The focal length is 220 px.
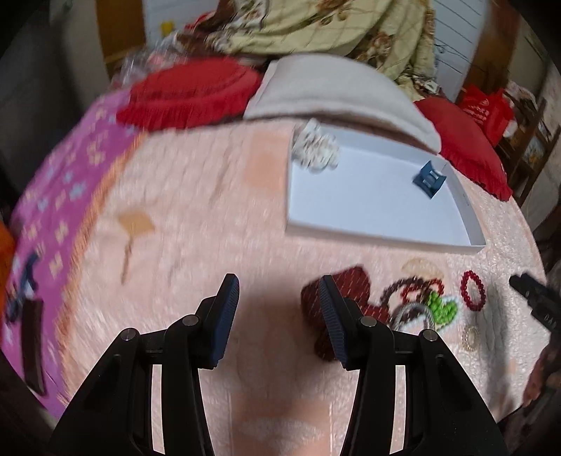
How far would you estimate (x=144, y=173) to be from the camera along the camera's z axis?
0.970 feet

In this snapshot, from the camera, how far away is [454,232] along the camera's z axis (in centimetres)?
27.2

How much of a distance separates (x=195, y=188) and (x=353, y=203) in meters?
0.22

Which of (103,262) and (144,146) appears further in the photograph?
(144,146)

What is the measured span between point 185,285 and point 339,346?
0.597ft

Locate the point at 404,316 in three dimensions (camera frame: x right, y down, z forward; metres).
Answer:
(0.142, 0.097, 0.198)

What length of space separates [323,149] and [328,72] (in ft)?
0.69

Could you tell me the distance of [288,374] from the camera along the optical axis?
170 mm

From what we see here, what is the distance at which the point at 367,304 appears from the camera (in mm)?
188

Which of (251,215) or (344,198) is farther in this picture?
(344,198)

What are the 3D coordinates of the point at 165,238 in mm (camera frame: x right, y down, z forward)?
(-135, 10, 237)

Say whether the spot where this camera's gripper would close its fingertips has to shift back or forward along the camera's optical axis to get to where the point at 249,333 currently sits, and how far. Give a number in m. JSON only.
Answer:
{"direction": "forward", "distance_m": 0.059}

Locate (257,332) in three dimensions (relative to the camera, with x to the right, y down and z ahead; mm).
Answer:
(-19, 98, 191)

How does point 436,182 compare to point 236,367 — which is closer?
point 236,367

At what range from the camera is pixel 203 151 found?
1.063 feet

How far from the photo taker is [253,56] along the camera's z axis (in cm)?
58.8

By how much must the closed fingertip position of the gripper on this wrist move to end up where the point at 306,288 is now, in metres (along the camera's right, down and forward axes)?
(0.029, 0.023, 0.075)

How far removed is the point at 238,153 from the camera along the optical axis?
32.0cm

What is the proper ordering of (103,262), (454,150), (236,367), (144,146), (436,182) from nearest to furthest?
(236,367) → (103,262) → (436,182) → (144,146) → (454,150)

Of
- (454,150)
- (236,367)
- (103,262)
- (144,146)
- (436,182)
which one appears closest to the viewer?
(236,367)

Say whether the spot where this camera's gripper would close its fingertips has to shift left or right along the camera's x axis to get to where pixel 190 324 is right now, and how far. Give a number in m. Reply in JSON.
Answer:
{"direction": "left", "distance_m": 0.033}

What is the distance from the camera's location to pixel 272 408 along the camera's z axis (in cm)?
15.0

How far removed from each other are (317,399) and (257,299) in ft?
0.39

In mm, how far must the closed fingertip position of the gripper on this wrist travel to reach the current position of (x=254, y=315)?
88

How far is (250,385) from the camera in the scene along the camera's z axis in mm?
162

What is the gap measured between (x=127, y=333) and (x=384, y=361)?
3.75 inches

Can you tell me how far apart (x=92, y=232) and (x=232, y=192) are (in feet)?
0.73
